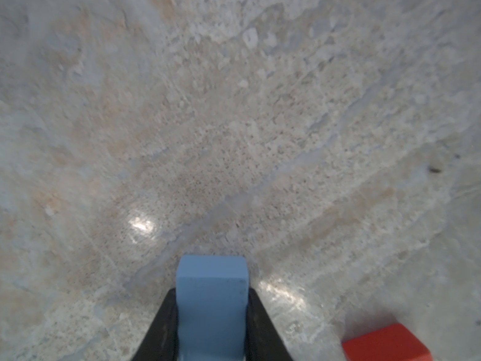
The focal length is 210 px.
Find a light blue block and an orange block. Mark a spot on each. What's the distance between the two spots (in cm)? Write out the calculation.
Light blue block: pixel (211, 278), depth ~ 8.0 cm
Orange block: pixel (391, 343), depth ~ 9.2 cm
Gap in the image plane ~ 8.7 cm
Depth gap = 9.2 - 8.0 = 1.2 cm
Straight-line distance = sqrt(gap in the image plane**2 + depth gap**2) = sqrt(8.7**2 + 1.2**2) = 8.8 cm
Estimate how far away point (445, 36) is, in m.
0.076
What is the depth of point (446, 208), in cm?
8.8
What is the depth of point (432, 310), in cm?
9.7
